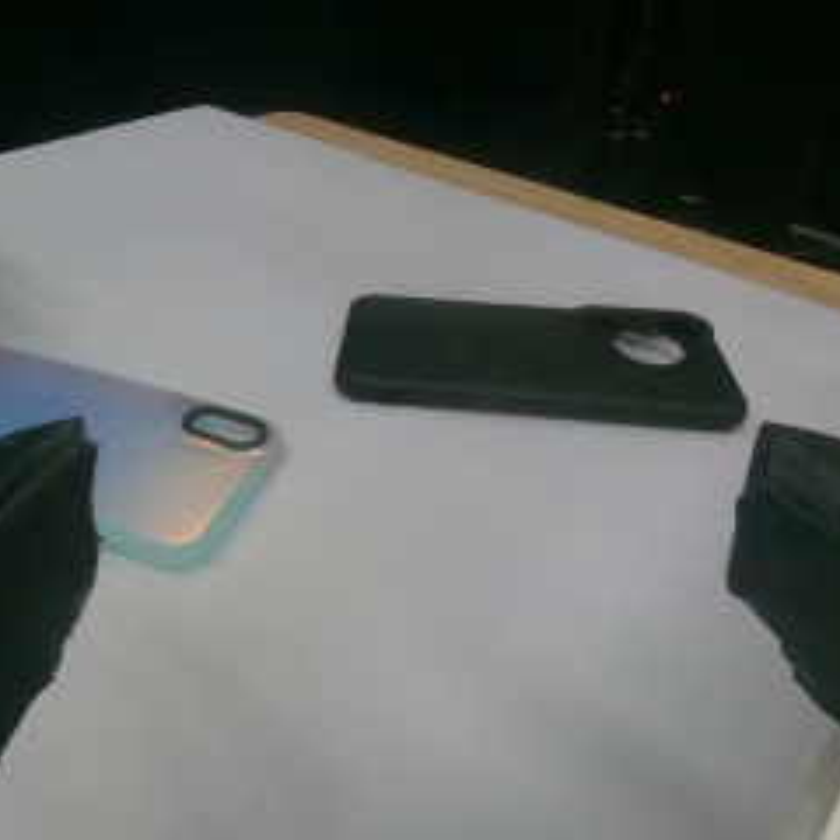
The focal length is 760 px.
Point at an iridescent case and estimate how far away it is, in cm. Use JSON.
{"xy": [141, 460], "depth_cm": 27.4}
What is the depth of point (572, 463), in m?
0.282
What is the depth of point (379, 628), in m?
0.222
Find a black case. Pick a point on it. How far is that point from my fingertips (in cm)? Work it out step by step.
Where the fingertips would meet: pixel (394, 463), depth ≈ 11.2 cm
Black case: pixel (540, 358), depth ≈ 31.9 cm
Forward = object depth - fingertip depth = 31.9 - 11.2 = 20.7 cm
Right of the fingertips ≈ 7.8 cm
Down from the fingertips ≈ -3.2 cm
Total distance = sqrt(forward^2 + right^2 + down^2) = sqrt(20.7^2 + 7.8^2 + (-3.2)^2) = 22.4 cm
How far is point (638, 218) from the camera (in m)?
0.524
